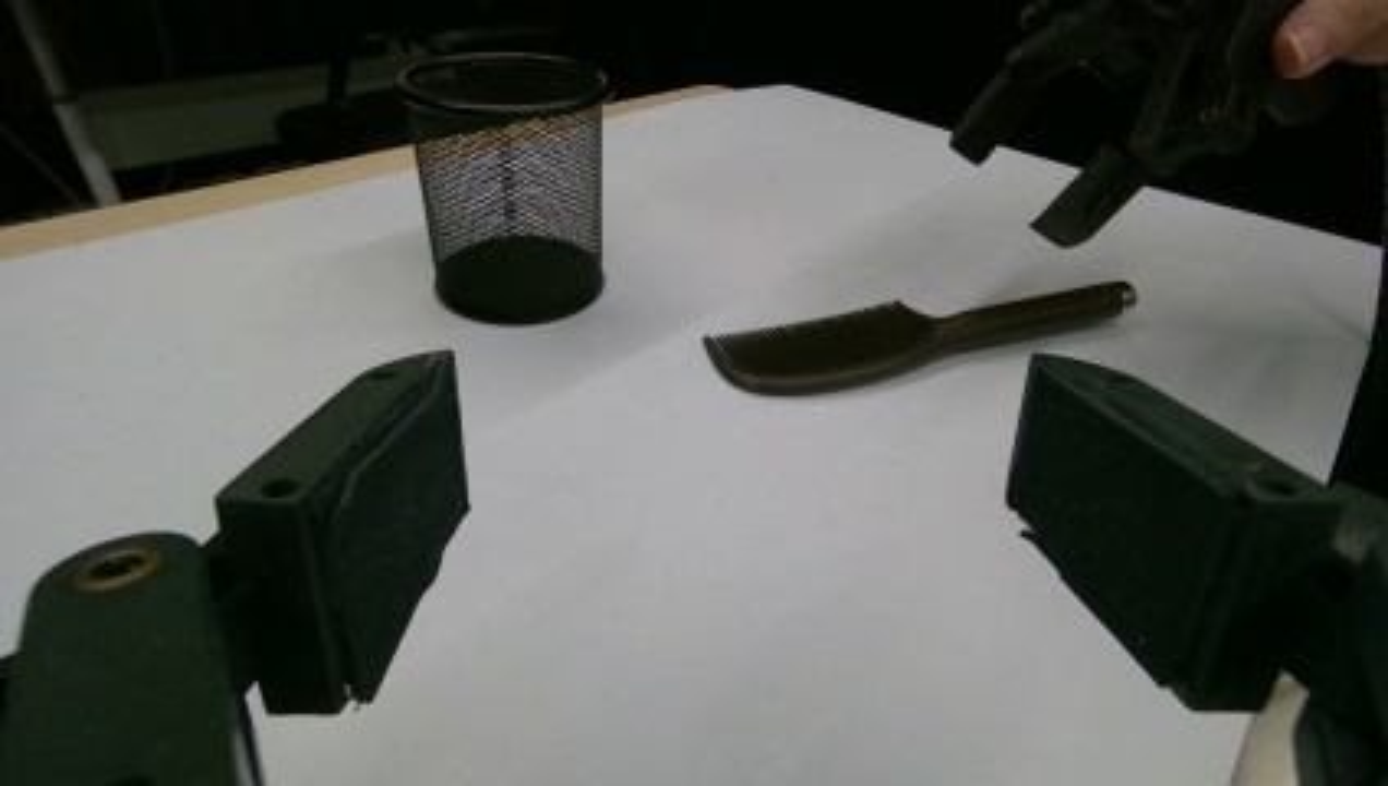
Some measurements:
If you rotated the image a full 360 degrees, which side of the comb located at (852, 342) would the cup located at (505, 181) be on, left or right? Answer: left
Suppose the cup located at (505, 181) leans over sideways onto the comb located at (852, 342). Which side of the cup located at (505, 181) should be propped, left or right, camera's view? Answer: right
